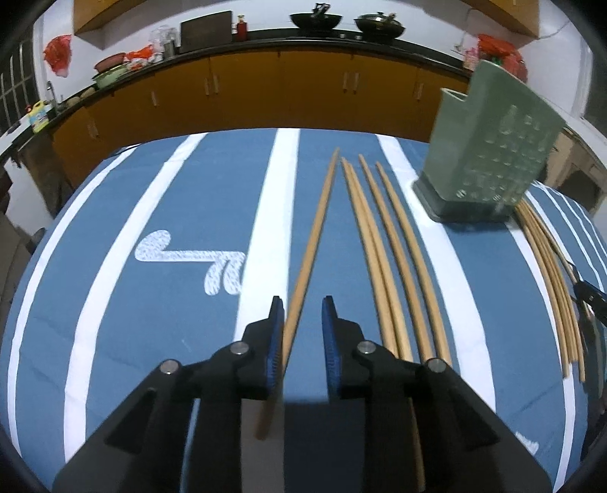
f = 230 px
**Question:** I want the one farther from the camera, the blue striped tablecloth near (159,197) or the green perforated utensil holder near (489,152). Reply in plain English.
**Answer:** The blue striped tablecloth, I'd say.

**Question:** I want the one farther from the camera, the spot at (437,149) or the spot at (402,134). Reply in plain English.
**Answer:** The spot at (402,134), I'd say.

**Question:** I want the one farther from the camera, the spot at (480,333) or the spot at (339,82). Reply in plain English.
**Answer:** The spot at (339,82), I'd say.

